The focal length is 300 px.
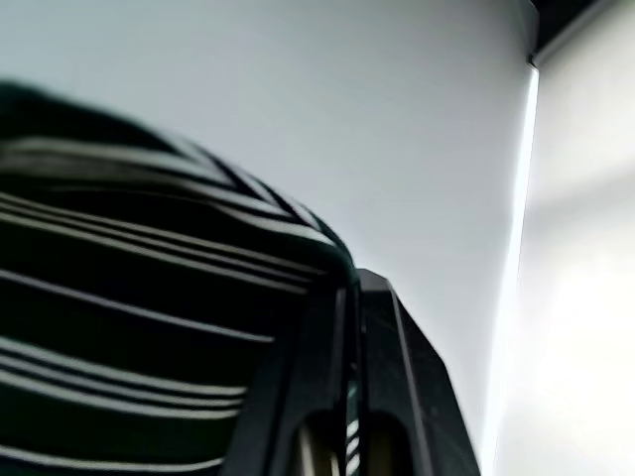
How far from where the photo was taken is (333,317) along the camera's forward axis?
0.07m

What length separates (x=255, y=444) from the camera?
57 millimetres

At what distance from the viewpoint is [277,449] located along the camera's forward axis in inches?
2.17

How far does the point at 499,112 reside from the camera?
0.89 meters

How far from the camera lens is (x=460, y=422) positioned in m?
0.06

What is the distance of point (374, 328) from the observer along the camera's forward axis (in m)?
0.07

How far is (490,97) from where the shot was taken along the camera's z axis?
87.9 cm

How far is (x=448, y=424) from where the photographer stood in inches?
2.31
